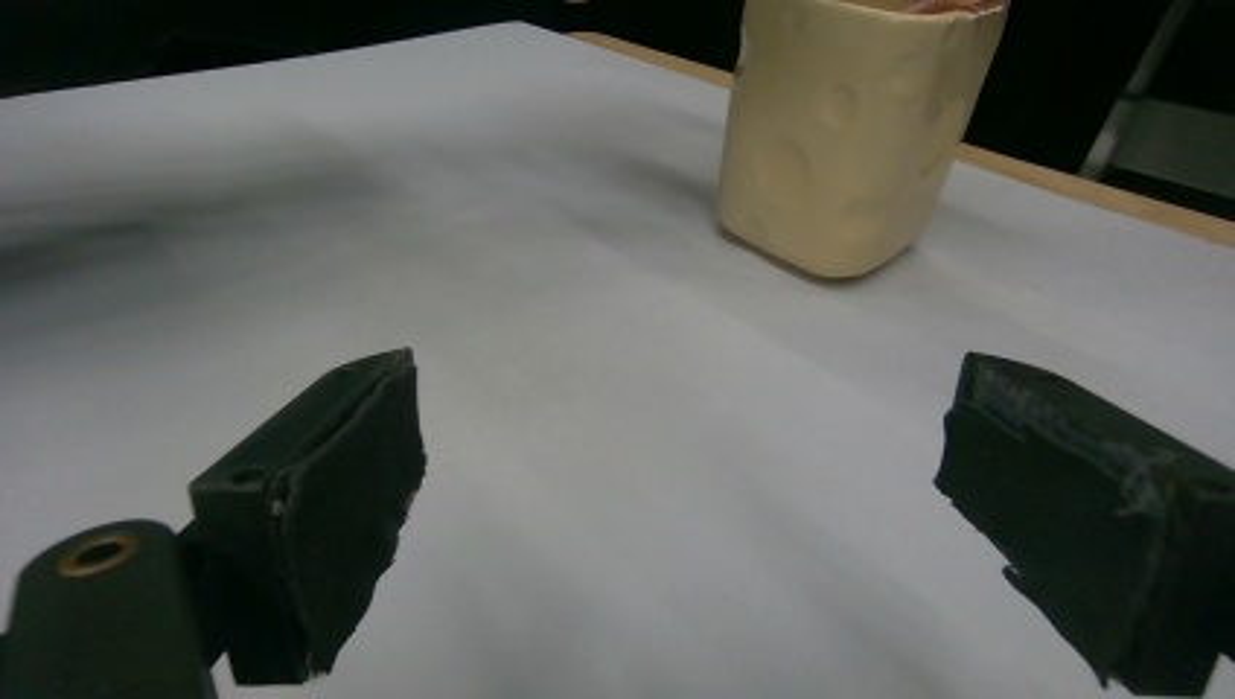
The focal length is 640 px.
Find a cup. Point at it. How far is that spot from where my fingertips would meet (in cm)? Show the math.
Where the fingertips would meet: pixel (666, 385), depth ≈ 11.2 cm
Cup: pixel (860, 74), depth ≈ 22.7 cm
Forward = object depth - fingertip depth = 22.7 - 11.2 = 11.5 cm
Right of the fingertips ≈ 7.9 cm
Down from the fingertips ≈ -10.6 cm
Distance = sqrt(forward^2 + right^2 + down^2) = sqrt(11.5^2 + 7.9^2 + (-10.6)^2) = 17.5 cm
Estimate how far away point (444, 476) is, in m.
0.20
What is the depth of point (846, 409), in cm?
22.4
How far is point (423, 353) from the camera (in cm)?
23.9
